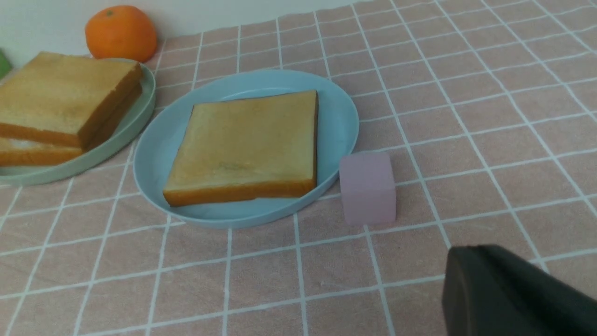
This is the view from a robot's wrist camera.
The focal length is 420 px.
Judging from the image, how far is the point at <469, 63> from the point at <218, 115>?
A: 2.7 in
B: 9.6 in
C: 1.5 in
D: 5.1 in
B

The point at <122, 113> — depth?
A: 16.7 in
B: 9.5 in
A

Estimate the camera's range to the point at <469, 63>.
A: 8.9 in
B: 16.0 in
B

How far off is the point at <218, 115> from whoever took this picture?
A: 10.6 in
B: 14.9 in
B

Seen from the camera, which is farther off, the point at <62, 243> or the point at <403, 283>?
A: the point at <62, 243>
B: the point at <403, 283>
A

